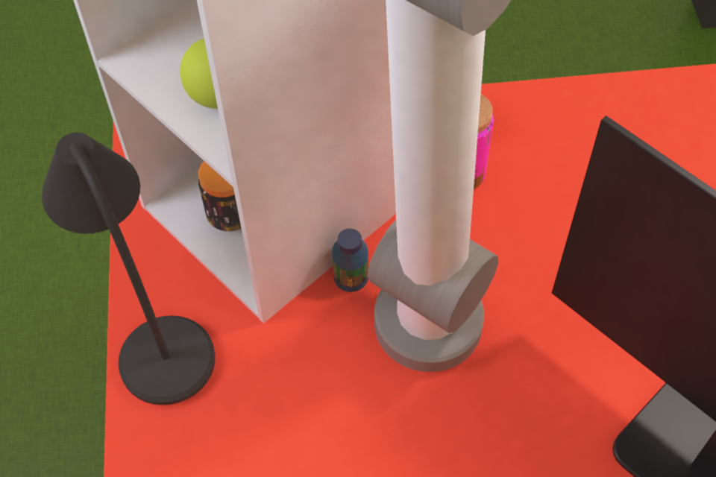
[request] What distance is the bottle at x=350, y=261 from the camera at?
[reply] 4.3 ft.
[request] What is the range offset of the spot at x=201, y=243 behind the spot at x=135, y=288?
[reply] 0.8 ft.
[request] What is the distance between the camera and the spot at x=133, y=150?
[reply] 4.4 ft.
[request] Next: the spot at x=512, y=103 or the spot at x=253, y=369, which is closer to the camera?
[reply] The spot at x=253, y=369.
